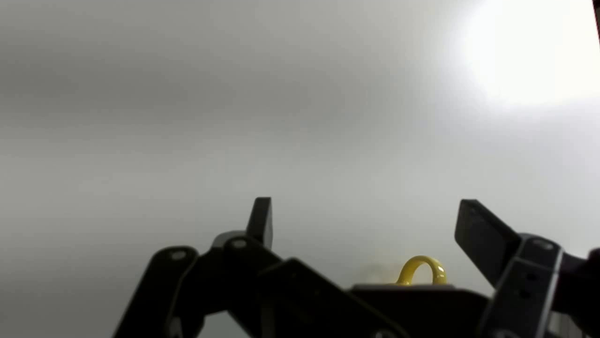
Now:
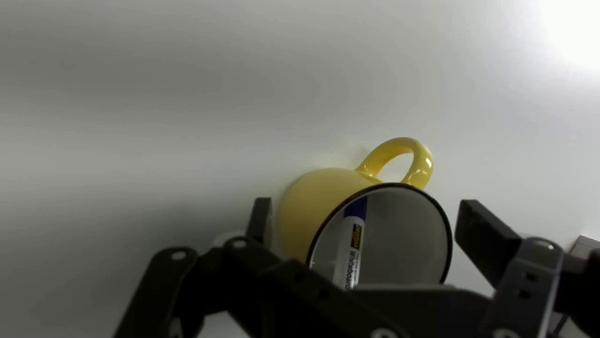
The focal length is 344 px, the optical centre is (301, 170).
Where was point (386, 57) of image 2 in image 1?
[389, 201]
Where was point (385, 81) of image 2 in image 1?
[394, 215]
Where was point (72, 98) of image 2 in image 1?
hidden
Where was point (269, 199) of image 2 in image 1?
on the gripper
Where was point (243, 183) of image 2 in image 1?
hidden
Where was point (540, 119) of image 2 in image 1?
[501, 192]
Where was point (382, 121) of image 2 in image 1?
[402, 239]
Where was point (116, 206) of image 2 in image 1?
out of view
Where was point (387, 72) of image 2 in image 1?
[393, 209]
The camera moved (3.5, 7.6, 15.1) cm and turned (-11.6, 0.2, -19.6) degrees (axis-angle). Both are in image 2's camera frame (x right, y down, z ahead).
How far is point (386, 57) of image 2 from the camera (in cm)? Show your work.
In image 1: (389, 201)
Lens distortion: small
With the camera's turn undone = (389, 201) rotated by (11.6, -0.2, 19.6) degrees = (384, 160)
Disparity in y = 160 - 57 = 103 px
Pixels from centre = 160 - 170 = -10 px
Depth = (focal length * move down - pixels from centre * move ahead) / disparity = (344 * 7.6 - (-10) * 15.1) / 103 = (2614.4 - (-151)) / 103 = 2765.4 / 103 = 26.8 cm
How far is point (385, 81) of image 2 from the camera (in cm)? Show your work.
In image 1: (394, 215)
Lens distortion: small
With the camera's turn undone = (394, 215) rotated by (11.6, -0.2, 19.6) degrees = (383, 174)
Disparity in y = 174 - 81 = 93 px
Pixels from centre = 174 - 170 = 4 px
Depth = (focal length * move down - pixels from centre * move ahead) / disparity = (344 * 7.6 - 4 * 15.1) / 93 = (2614.4 - 60.4) / 93 = 2554 / 93 = 27.5 cm
